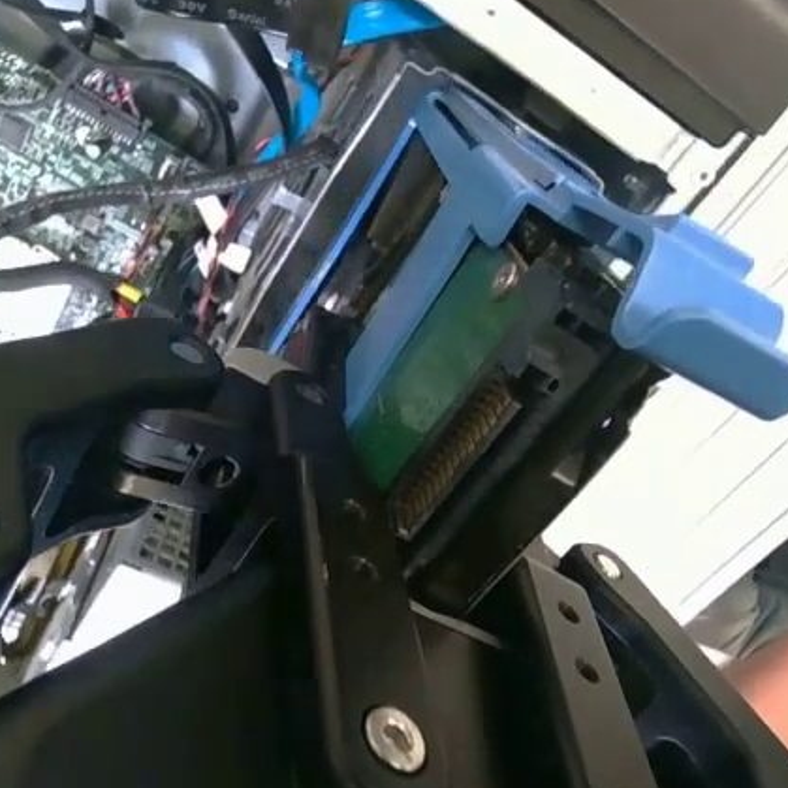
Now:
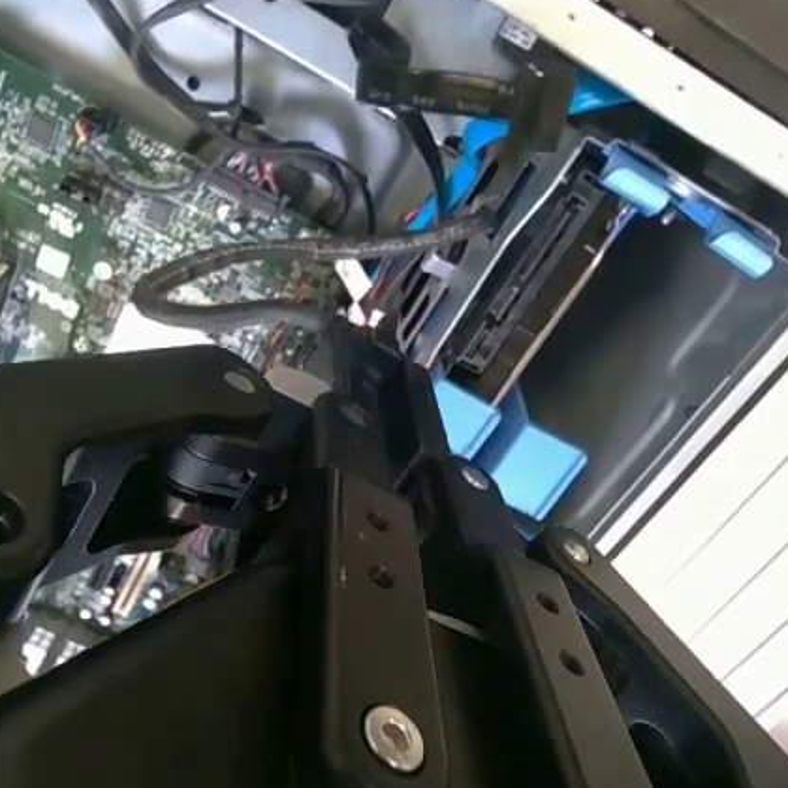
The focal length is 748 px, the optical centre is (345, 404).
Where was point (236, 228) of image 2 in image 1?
[95, 152]
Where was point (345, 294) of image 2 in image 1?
[203, 227]
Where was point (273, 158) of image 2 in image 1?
[130, 77]
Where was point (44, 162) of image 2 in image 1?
out of view
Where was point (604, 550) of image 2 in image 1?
hidden
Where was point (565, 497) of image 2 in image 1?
hidden
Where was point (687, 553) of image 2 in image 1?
hidden
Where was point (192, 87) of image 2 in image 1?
out of view
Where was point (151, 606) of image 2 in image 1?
hidden
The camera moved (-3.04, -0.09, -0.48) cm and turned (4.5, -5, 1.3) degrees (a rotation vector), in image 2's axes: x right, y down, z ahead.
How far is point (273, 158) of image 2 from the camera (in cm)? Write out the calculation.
Same point in image 1: (130, 77)
Lens distortion: small
With the camera's turn undone = (130, 77) rotated by (-4.5, 5, -1.3) degrees = (198, 155)
Shift in x = 198 - 273 = -75 px
Pixels from centre = 198 - 345 = -147 px
Depth = (focal length × move right - pixels from centre × move ahead) / shift = (748 × (-3.04) - (-147) × (-0.48)) / (-75) = (-2273.92 - 70.56) / (-75) = -2344.48 / (-75) = 31.3 cm
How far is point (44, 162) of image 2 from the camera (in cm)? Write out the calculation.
Same point in image 1: out of view, so can't triangulate
Estimated depth ≈ 32.6 cm
